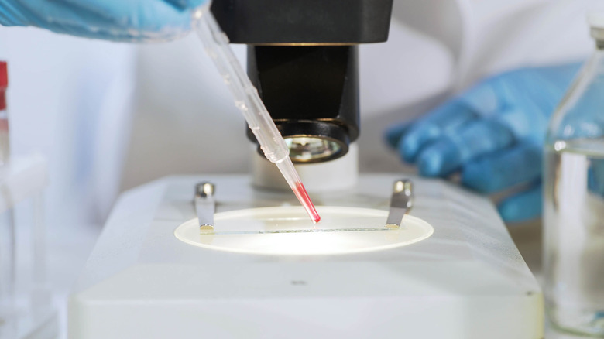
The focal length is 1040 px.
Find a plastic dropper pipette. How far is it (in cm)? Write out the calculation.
Location: (250, 104)
Endpoints: (197, 9), (317, 221)
Apparent size = sqrt((317 - 197)**2 + (221 - 9)**2) = 244 px
True size ~ 8.6 cm
Depth = focal length * true size / apparent size = 1040 * 8.6 / 244 = 36.7 cm
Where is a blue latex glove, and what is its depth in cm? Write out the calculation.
Location: (491, 136)
Endpoints: (418, 169), (578, 70)
Apparent size = sqrt((578 - 418)**2 + (169 - 70)**2) = 188 px
True size ~ 9.7 cm
Depth = focal length * true size / apparent size = 1040 * 9.7 / 188 = 53.7 cm
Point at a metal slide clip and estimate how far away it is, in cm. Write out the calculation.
Location: (205, 205)
Endpoints: (204, 183), (206, 231)
Apparent size = sqrt((206 - 204)**2 + (231 - 183)**2) = 48 px
True size ~ 2.0 cm
Depth = focal length * true size / apparent size = 1040 * 2.0 / 48 = 43.3 cm
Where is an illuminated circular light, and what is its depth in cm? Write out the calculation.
Location: (304, 232)
Endpoints: (174, 232), (432, 230)
Apparent size = sqrt((432 - 174)**2 + (232 - 230)**2) = 258 px
True size ~ 9.4 cm
Depth = focal length * true size / apparent size = 1040 * 9.4 / 258 = 37.9 cm
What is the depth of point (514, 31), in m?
0.592
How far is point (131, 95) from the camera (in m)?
0.598
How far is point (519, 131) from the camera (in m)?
0.533
